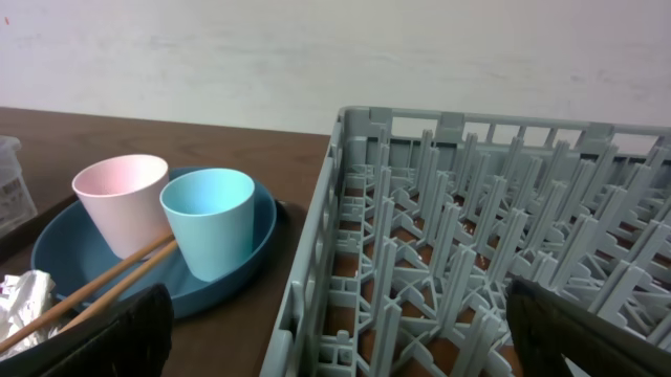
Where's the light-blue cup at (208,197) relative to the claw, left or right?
It's left for the light-blue cup at (208,197).
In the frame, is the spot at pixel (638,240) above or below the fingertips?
In the frame, the spot at pixel (638,240) is above the fingertips.
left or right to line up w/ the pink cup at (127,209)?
That's left.
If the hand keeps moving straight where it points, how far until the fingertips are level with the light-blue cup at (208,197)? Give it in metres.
Close to 0.209 metres.
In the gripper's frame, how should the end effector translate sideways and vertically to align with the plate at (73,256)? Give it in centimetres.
Move 23.6 centimetres left and 11.3 centimetres down.
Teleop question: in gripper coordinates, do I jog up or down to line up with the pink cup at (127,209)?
Go down.
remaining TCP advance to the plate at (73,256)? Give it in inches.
Roughly 7.0 inches.
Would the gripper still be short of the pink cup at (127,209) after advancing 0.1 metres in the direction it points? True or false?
true
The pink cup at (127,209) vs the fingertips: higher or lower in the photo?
The pink cup at (127,209) is higher in the photo.
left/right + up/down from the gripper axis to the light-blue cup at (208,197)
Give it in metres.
Move 0.116 metres left and 0.068 metres down.
